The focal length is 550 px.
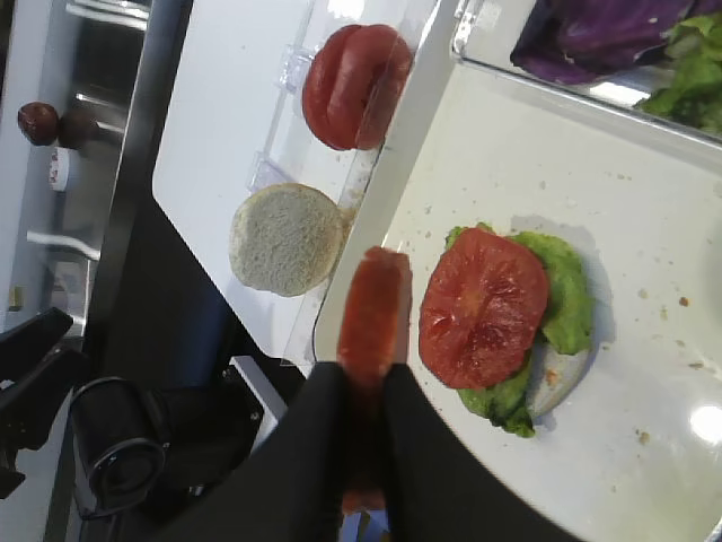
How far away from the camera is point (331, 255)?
411 mm

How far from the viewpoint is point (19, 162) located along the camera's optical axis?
1.421 meters

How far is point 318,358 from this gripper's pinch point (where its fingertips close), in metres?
0.282

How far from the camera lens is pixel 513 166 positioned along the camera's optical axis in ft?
0.998

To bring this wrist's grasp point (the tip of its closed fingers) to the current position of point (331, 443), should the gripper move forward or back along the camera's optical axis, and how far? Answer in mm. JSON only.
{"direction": "back", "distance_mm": 29}

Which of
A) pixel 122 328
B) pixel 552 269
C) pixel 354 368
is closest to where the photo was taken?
pixel 354 368

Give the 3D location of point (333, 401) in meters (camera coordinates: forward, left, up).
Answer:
(0.099, 0.006, -0.026)

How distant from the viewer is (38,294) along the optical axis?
1.335 metres

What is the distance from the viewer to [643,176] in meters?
0.250

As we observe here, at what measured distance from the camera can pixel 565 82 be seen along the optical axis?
27.8 cm

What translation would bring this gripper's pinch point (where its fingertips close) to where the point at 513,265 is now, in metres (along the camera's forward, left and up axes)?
(0.141, -0.071, 0.027)

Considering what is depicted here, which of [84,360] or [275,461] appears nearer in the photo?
[275,461]

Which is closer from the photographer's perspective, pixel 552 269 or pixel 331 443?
pixel 331 443

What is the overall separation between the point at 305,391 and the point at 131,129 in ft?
2.545

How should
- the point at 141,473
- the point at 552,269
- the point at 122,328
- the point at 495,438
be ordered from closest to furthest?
the point at 552,269 < the point at 495,438 < the point at 141,473 < the point at 122,328

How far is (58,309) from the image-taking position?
45.7cm

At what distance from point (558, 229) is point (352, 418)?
8.08 inches

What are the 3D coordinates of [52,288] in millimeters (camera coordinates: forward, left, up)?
(1192, 669, -74)

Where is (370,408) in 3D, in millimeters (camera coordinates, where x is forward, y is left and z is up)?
(107, -1, -30)

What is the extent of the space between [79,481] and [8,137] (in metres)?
1.208

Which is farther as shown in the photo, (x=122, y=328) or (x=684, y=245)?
(x=122, y=328)

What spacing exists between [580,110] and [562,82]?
0.055ft

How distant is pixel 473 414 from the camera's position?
0.314 m

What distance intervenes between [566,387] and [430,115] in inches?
7.30

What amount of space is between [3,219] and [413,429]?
1688 mm

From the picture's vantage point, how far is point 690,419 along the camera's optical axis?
0.228 m

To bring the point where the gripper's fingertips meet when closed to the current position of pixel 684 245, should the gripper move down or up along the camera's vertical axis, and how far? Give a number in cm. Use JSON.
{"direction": "up", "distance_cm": 3.7}
